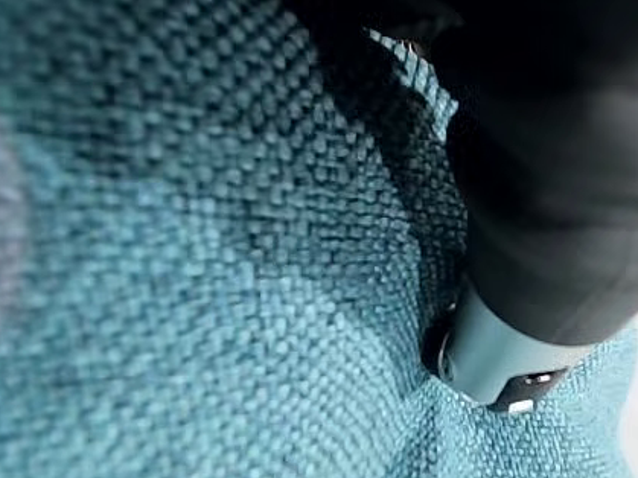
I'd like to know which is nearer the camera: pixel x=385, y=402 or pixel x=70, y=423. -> pixel x=70, y=423
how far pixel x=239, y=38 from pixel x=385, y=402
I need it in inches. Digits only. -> 2.8
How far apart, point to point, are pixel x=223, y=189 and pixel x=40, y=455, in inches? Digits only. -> 1.8
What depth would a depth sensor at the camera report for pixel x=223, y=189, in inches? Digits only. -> 3.2
